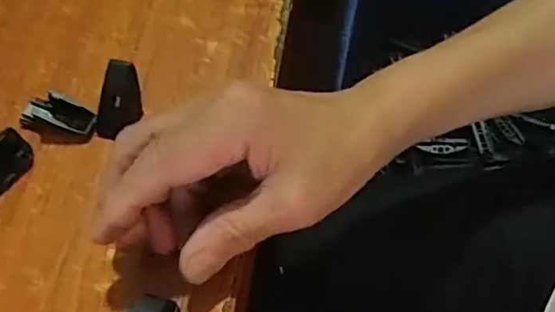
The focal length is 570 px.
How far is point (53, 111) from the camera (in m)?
0.307
